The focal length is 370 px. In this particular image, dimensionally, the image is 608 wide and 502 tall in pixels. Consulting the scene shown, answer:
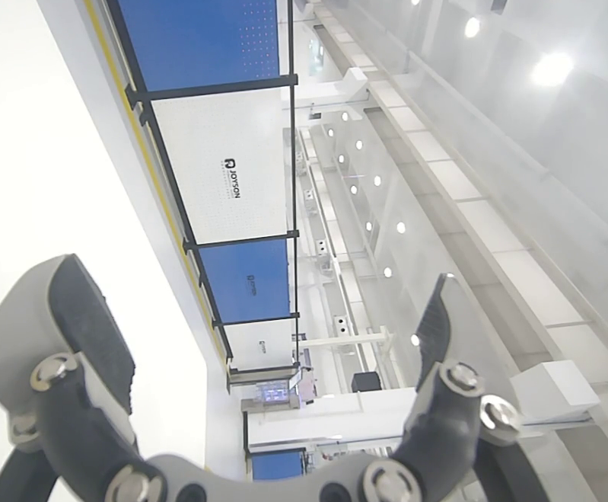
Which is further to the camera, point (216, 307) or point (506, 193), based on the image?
point (506, 193)

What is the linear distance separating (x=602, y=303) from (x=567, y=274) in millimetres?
459

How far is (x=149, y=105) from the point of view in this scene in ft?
6.43

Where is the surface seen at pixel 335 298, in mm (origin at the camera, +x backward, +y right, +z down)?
(-6517, 570, 885)

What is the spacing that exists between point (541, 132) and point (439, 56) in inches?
107.42

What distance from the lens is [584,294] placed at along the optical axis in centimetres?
409.3

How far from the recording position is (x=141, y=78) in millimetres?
2113

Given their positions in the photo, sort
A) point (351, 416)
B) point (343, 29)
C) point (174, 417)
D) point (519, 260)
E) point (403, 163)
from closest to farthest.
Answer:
point (174, 417) → point (519, 260) → point (351, 416) → point (403, 163) → point (343, 29)

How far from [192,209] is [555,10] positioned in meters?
5.36

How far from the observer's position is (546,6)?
15.931 ft

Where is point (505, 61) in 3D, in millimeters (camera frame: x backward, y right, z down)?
(-5329, 2849, -2715)

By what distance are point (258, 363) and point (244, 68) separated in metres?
3.41

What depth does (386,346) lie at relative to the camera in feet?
20.04

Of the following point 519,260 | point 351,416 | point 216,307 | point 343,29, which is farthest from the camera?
point 343,29

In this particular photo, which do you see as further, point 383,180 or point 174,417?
point 383,180

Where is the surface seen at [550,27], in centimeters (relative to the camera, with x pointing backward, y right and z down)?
(-477.9, 311.2, -285.0)

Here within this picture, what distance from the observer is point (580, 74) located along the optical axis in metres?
4.38

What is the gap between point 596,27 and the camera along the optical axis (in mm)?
4269

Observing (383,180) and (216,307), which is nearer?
(216,307)

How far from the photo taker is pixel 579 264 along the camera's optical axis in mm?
4188

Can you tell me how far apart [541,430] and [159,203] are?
4176 mm

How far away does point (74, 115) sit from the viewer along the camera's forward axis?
364 mm

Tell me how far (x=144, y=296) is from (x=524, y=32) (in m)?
6.39
